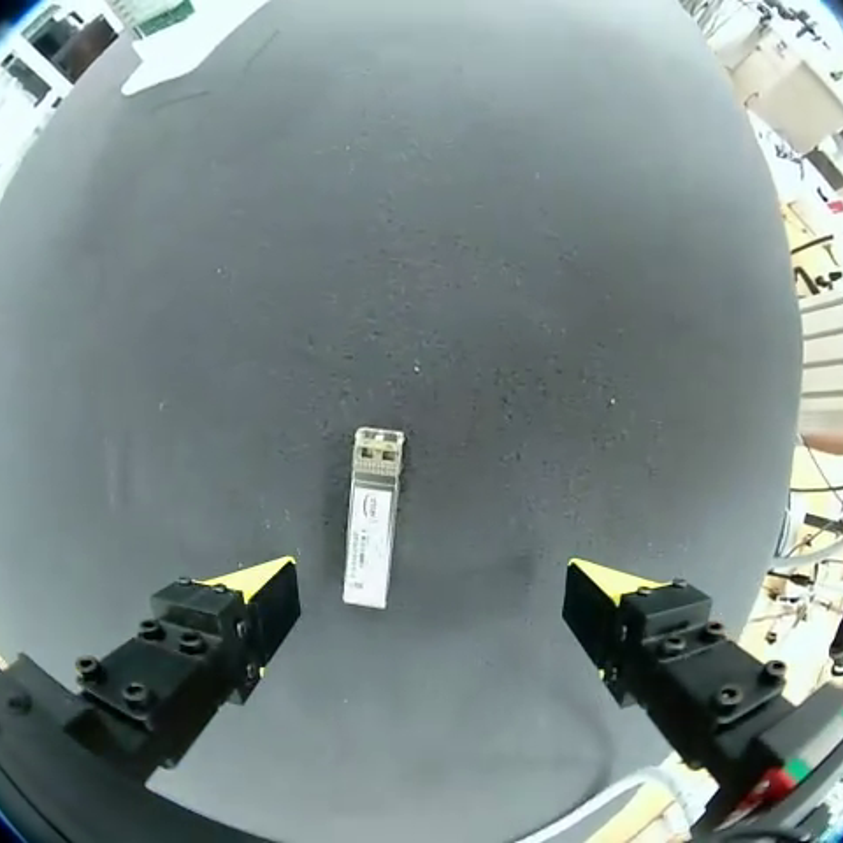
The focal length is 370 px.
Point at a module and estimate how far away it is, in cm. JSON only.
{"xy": [373, 543], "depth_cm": 10.6}
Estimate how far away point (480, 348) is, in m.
0.114
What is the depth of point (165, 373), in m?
0.113
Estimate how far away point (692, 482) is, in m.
0.116
